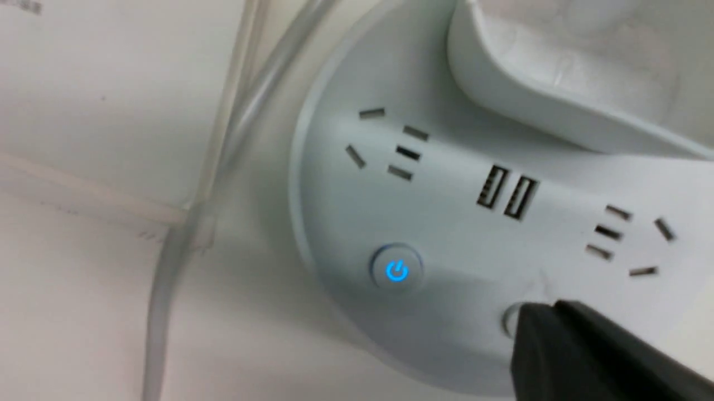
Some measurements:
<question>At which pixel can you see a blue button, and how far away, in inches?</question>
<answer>397,270, 6.1 inches</answer>
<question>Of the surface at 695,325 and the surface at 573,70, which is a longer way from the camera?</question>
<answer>surface at 695,325</answer>
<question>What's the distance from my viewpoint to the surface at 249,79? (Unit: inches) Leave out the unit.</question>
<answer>6.7</answer>
